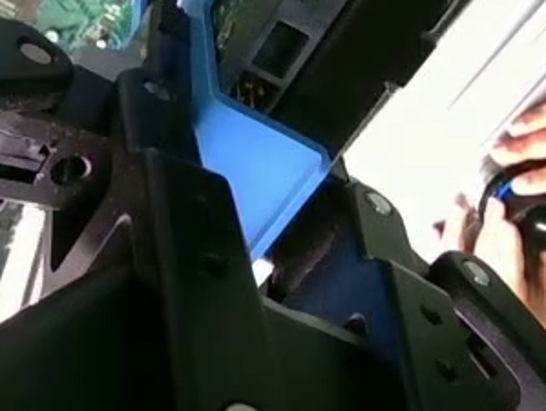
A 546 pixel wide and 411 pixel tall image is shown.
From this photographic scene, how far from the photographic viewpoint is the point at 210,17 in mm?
151

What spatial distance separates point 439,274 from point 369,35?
4.3 centimetres

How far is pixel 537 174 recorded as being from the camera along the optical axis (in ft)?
1.68

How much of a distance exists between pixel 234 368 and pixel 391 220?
66 mm

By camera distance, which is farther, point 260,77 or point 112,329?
point 260,77

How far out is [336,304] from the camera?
0.12m

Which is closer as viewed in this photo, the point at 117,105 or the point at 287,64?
the point at 117,105

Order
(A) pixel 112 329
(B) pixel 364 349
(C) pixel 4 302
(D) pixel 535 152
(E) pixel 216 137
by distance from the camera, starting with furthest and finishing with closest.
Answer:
(D) pixel 535 152 > (C) pixel 4 302 > (E) pixel 216 137 > (B) pixel 364 349 > (A) pixel 112 329

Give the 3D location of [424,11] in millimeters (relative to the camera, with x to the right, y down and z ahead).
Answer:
(26, -34, 126)

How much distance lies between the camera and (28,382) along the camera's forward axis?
6.7 cm

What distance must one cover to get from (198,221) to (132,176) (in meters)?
0.01

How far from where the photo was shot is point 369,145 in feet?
1.74

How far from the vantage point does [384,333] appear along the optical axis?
0.323 feet

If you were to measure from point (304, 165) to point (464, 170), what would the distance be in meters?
0.44

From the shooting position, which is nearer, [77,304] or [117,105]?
[77,304]

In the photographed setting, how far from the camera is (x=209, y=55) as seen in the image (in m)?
0.14

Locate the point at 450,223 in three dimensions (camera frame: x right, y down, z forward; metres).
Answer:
(0.130, 0.012, 0.561)

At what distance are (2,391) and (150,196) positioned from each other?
0.104ft

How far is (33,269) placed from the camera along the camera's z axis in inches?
18.16

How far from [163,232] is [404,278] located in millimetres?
40

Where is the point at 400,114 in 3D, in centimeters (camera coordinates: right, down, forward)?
(8.8, -6.5, 51.6)

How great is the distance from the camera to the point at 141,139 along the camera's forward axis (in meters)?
0.11

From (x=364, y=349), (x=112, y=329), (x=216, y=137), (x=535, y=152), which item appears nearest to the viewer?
(x=112, y=329)
